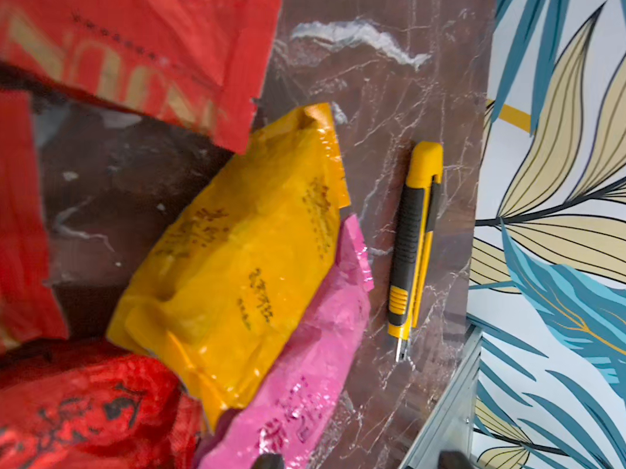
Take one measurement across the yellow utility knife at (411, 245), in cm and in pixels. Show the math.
Real size ≈ 13.4 cm
Opposite edges: (395, 338), (430, 142)
Size in pixels = √((430 - 395)² + (338 - 142)²) = 199 px
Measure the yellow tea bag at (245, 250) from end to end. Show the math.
Real size ≈ 10.9 cm
Opposite edges: (172, 370), (331, 109)
Size in pixels = √((331 - 172)² + (370 - 109)²) = 306 px
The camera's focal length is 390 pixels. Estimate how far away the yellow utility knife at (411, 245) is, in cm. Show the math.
Distance from the camera = focal length × real size / size in pixels = 390 × 13.4 / 199 = 26.3 cm
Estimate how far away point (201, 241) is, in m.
0.113
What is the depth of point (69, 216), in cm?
11.2
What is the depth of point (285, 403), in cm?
15.3
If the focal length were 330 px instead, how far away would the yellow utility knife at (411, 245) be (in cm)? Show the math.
Distance from the camera = focal length × real size / size in pixels = 330 × 13.4 / 199 = 22.2 cm
